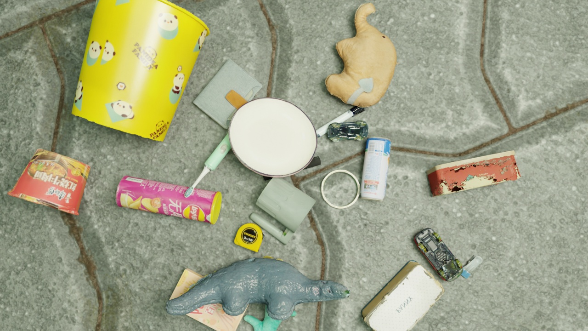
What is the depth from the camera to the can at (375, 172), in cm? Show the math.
Opposite edges: (379, 137), (371, 200)
Real span across the view: about 13.6 cm
Span in the image = sqrt((379 - 371)^2 + (200 - 137)^2) = 64 px
Focal length: about 420 px
Depth = focal length * real span / span in the image = 420 * 13.6 / 64 = 89.2 cm
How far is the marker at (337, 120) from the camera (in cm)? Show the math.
Opposite edges: (316, 134), (361, 107)
Real span across the view: about 11.8 cm
Span in the image = sqrt((361 - 316)^2 + (134 - 107)^2) = 52 px
Depth = focal length * real span / span in the image = 420 * 11.8 / 52 = 95.3 cm
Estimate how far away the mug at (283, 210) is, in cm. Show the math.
Opposite edges: (295, 187), (266, 230)
Real span across the view: about 11.3 cm
Span in the image = sqrt((295 - 266)^2 + (230 - 187)^2) = 52 px
Depth = focal length * real span / span in the image = 420 * 11.3 / 52 = 91.3 cm
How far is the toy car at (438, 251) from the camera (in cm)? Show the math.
Opposite edges: (420, 231), (457, 277)
Real span across the view: about 12.7 cm
Span in the image = sqrt((457 - 420)^2 + (277 - 231)^2) = 59 px
Depth = focal length * real span / span in the image = 420 * 12.7 / 59 = 90.4 cm
